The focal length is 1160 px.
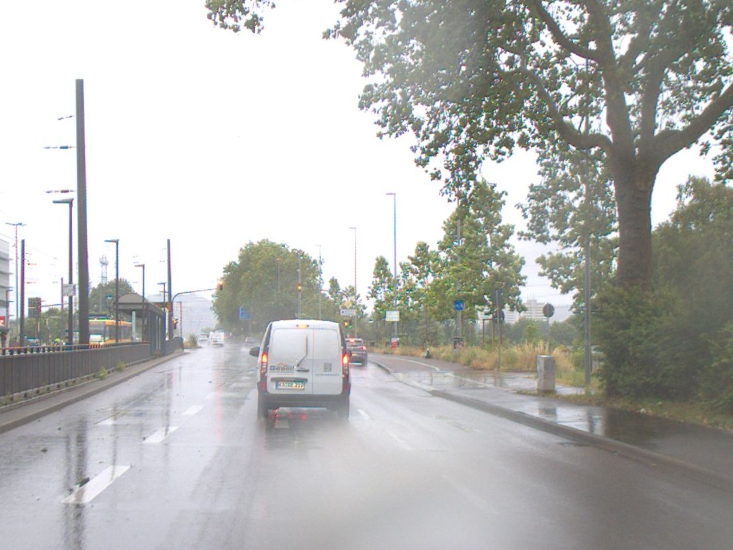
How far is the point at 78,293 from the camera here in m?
30.0

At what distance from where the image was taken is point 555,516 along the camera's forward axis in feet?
33.4

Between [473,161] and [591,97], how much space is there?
3841 millimetres

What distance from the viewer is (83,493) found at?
34.9 feet

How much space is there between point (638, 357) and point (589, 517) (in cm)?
1414

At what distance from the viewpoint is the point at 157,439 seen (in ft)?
54.3

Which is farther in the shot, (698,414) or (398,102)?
(398,102)

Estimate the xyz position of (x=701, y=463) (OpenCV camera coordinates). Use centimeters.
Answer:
(396, 213, 1388)

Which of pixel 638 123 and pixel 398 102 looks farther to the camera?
pixel 398 102

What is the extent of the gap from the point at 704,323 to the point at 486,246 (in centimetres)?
3635

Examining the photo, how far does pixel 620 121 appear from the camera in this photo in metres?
25.7

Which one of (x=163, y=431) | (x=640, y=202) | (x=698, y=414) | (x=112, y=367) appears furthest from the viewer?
(x=112, y=367)

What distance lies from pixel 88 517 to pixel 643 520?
4.73 meters

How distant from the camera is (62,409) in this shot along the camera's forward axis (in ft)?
73.0

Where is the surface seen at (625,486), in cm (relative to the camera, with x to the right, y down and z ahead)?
(276, 214, 1241)

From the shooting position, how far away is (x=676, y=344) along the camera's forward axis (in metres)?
22.0

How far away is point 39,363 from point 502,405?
977 cm

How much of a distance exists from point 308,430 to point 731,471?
929cm

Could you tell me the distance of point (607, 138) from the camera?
87.2 feet

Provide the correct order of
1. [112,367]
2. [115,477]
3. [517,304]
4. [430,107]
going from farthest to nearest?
[517,304]
[112,367]
[430,107]
[115,477]

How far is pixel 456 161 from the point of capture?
1249 inches

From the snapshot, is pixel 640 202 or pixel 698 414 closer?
pixel 698 414

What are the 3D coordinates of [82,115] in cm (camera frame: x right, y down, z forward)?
(-865, -462, 3532)
